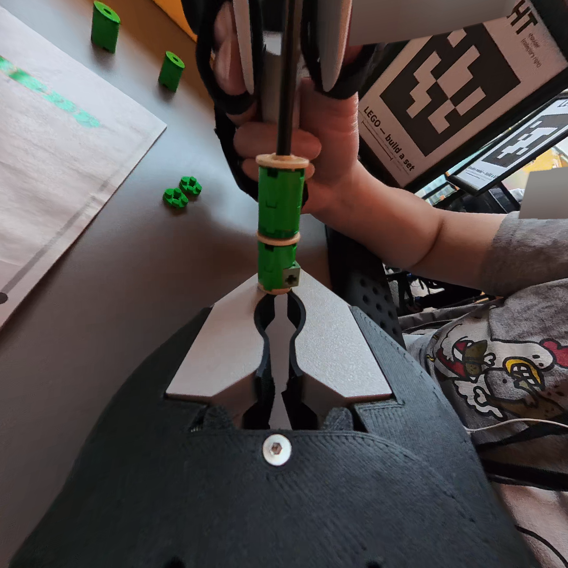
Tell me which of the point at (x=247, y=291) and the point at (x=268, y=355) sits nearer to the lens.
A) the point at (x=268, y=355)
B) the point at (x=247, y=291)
A
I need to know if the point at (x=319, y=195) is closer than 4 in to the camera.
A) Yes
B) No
B
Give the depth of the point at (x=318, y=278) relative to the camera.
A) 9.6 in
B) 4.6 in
A
